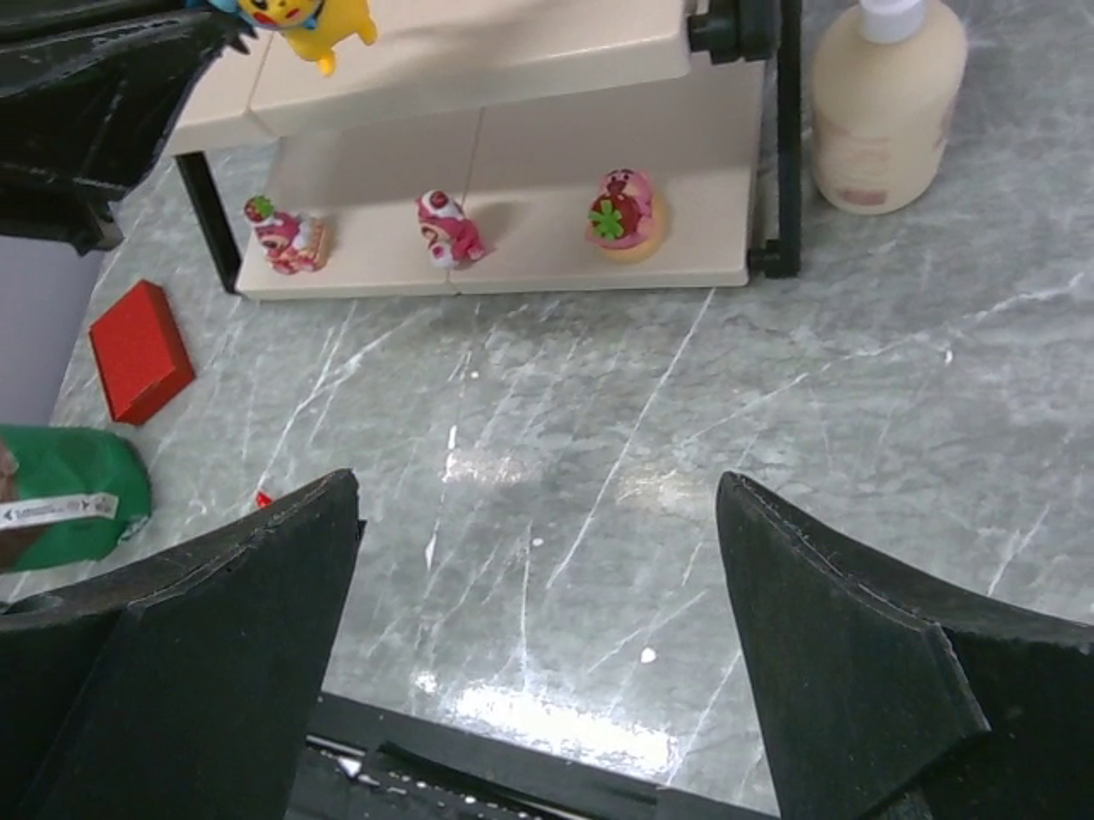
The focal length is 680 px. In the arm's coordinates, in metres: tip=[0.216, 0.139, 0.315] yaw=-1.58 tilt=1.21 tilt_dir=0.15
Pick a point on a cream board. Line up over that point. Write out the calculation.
Cream board: at (525, 163)
Spot straight below the gripper: (742, 573)
Gap right in the picture: about -0.141 m
Gap up in the picture: about 0.320 m
Picture right, in the arm's axes = (cos(yaw), sin(yaw)) = (cos(-1.58), sin(-1.58)) = (-0.009, -1.000)
Picture up, in the arm's axes = (-sin(yaw), cos(yaw)) = (1.000, -0.009)
Move = gap right * picture right + gap up * picture up = -0.141 * (-0.009, -1.000) + 0.320 * (1.000, -0.009) = (0.321, 0.138) m
New position = tip + move = (0.216, 0.139) + (0.321, 0.138) = (0.537, 0.277) m
Length of the move = sqrt(0.321^2 + 0.138^2) = 0.349 m
Already lined up (within 0.02 m)? 0.349 >= 0.02, so no
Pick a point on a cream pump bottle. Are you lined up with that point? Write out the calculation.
Cream pump bottle: at (891, 58)
Spot straight below the gripper: (742, 573)
Gap right in the picture: about 0.112 m
Gap up in the picture: about 0.246 m
Picture right, in the arm's axes = (cos(yaw), sin(yaw)) = (cos(-1.58), sin(-1.58)) = (-0.009, -1.000)
Picture up, in the arm's axes = (-sin(yaw), cos(yaw)) = (1.000, -0.009)
Move = gap right * picture right + gap up * picture up = 0.112 * (-0.009, -1.000) + 0.246 * (1.000, -0.009) = (0.245, -0.114) m
New position = tip + move = (0.216, 0.139) + (0.245, -0.114) = (0.461, 0.025) m
Length of the move = sqrt(0.245^2 + (-0.114)^2) = 0.270 m
Lined up (within 0.02 m)? 0.270 >= 0.02, so no
